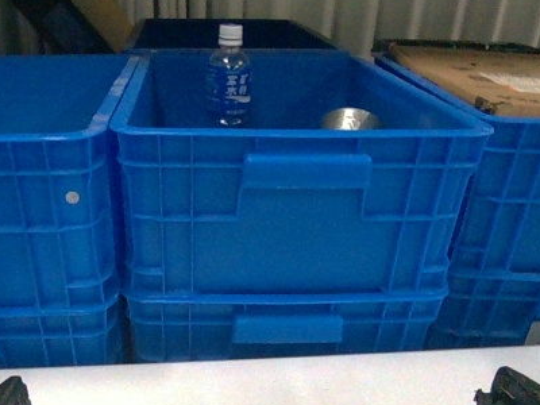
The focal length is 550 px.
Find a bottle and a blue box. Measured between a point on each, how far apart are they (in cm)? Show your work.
Bottle: pixel (228, 72), depth ≈ 71.0 cm
Blue box: pixel (282, 204), depth ≈ 46.5 cm
Difference in the image plane ≈ 20.9 cm
Depth difference = 71.0 − 46.5 = 24.5 cm
Total distance = √(difference in the image plane² + depth difference²) = √(20.9² + 24.5²) = 32.2 cm
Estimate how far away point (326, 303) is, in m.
0.511
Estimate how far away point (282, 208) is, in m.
0.467
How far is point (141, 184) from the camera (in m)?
0.453
